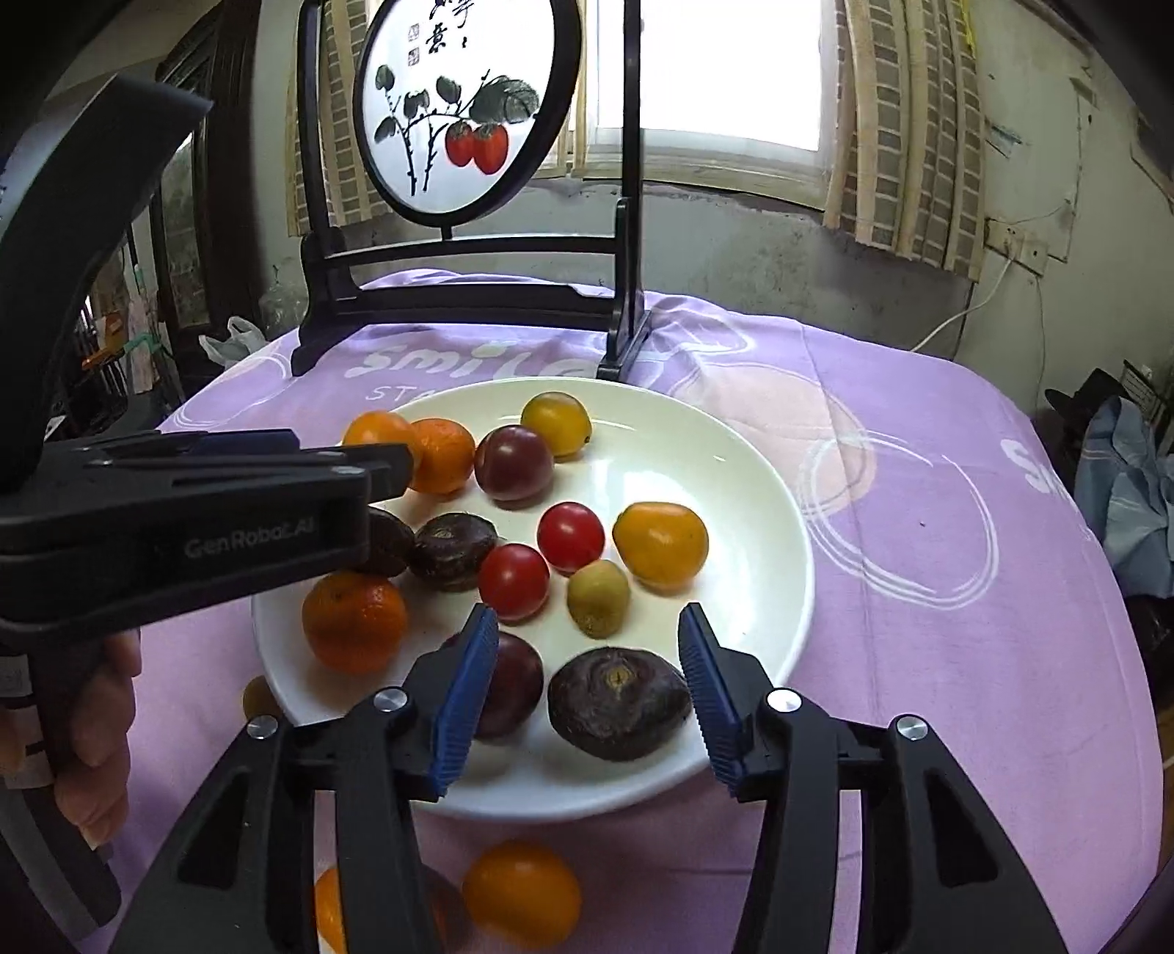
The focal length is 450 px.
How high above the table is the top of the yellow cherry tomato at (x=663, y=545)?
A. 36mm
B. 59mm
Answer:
A
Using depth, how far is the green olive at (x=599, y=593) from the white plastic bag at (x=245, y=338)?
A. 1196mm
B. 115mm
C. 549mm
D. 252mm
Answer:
A
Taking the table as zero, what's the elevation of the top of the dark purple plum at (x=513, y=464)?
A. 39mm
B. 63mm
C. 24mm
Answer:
A
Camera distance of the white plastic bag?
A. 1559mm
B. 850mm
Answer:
B
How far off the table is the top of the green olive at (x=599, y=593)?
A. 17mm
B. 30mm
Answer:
B
